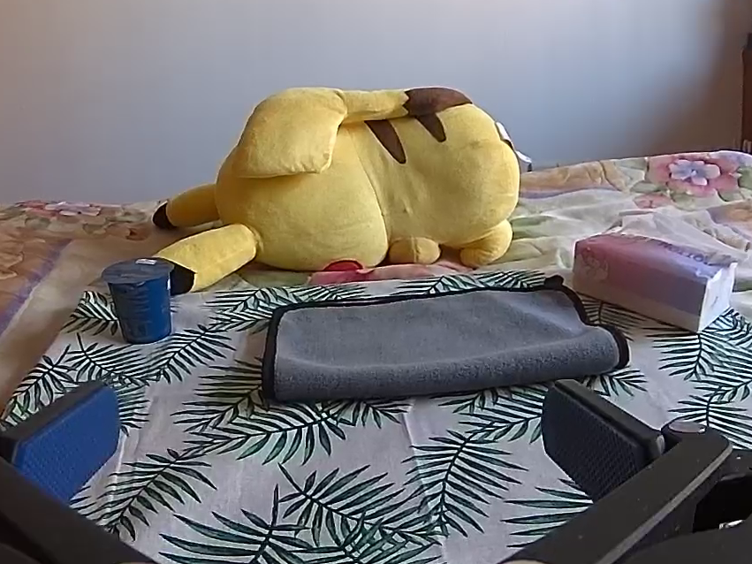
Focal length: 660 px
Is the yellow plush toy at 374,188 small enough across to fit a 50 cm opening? yes
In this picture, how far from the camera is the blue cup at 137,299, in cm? The blue cup at 137,299 sits about 58.1 cm away.
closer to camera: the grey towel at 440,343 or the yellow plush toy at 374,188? The grey towel is in front.
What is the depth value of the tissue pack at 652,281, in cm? It's roughly 57.9 cm from the lens.
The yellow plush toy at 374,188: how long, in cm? I'd put the yellow plush toy at 374,188 at 38.1 cm.
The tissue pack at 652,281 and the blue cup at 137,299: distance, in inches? Approximately 19.1 in.
